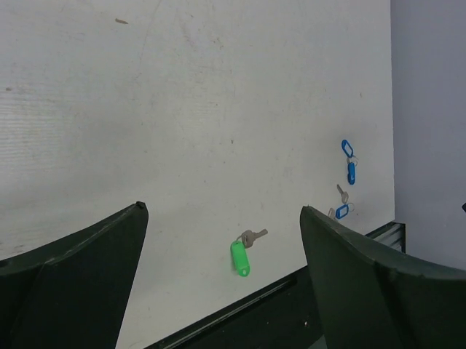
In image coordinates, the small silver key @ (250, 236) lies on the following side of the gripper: right.
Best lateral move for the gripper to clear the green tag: left.
